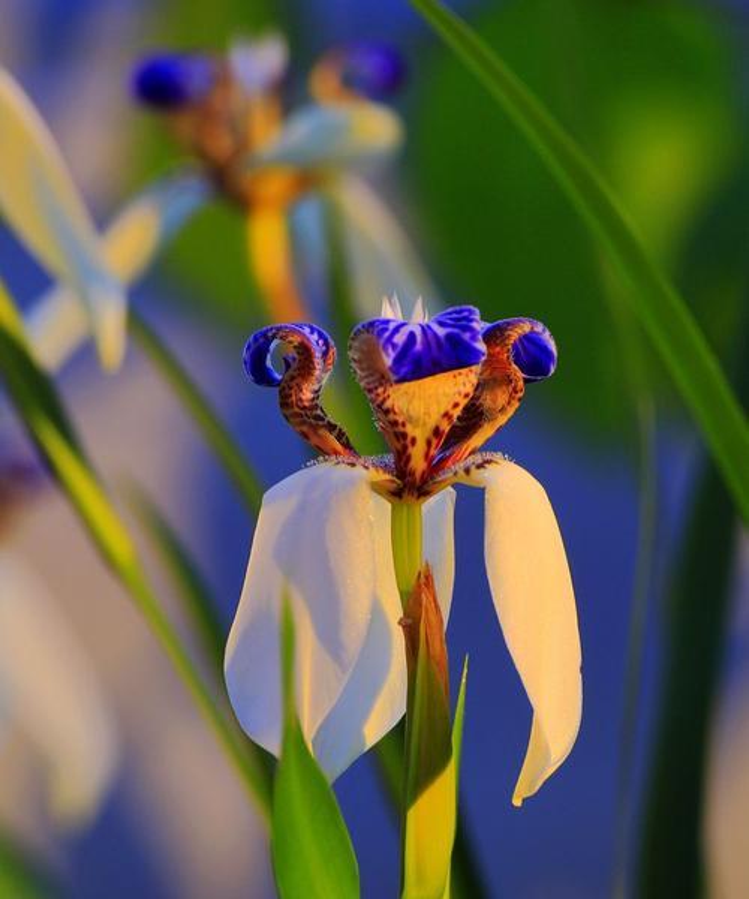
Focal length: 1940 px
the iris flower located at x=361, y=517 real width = 0.040 m
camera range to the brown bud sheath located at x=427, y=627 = 0.252 m
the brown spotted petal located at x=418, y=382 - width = 0.016 m
